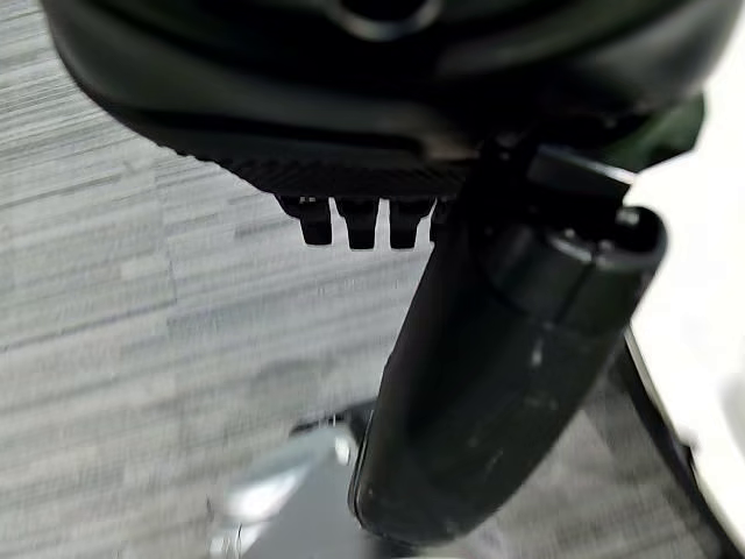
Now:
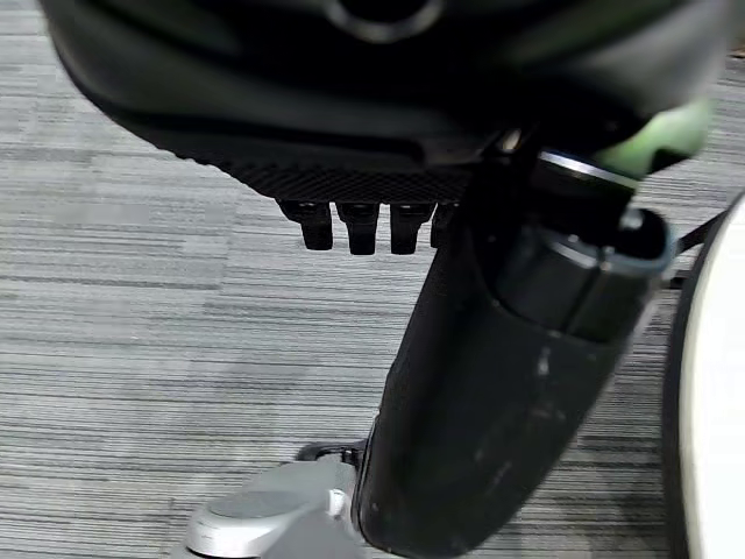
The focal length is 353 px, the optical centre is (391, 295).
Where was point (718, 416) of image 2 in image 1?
hidden
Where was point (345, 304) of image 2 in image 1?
[303, 276]
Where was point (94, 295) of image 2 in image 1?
[56, 350]
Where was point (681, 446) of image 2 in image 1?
hidden
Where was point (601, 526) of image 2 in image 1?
hidden
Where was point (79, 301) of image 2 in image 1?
[44, 361]
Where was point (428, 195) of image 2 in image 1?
on the gripper
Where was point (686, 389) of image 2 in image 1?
hidden
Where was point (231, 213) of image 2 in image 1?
[158, 225]
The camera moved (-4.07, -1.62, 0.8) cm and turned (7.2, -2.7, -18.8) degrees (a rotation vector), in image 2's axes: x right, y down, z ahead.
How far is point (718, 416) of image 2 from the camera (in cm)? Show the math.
Match in image 1: hidden, so can't triangulate
Estimated depth: about 22.9 cm
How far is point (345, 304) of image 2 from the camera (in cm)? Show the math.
Match in image 1: (303, 276)
Lens distortion: small
With the camera's turn undone = (303, 276) rotated by (-7.2, 2.7, 18.8) degrees = (324, 295)
Shift in x = 324 - 345 = -21 px
Pixels from centre = 324 - 391 = -67 px
Depth = (focal length * move right - pixels from centre * move ahead) / shift = (353 * (-4.07) - (-67) * 0.8) / (-21) = (-1436.71 - (-53.6)) / (-21) = -1383.11 / (-21) = 65.9 cm
